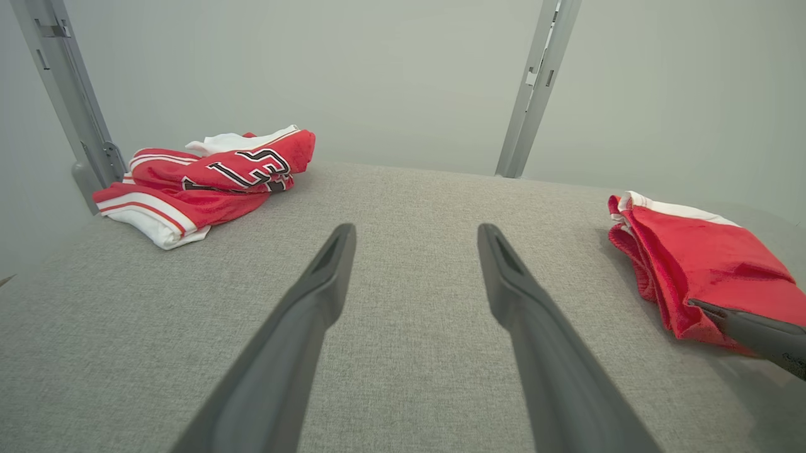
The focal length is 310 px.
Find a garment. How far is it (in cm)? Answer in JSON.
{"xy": [183, 192], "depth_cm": 29.5}
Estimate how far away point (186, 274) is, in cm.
25.5
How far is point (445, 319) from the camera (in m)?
0.239
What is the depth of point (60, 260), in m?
0.264
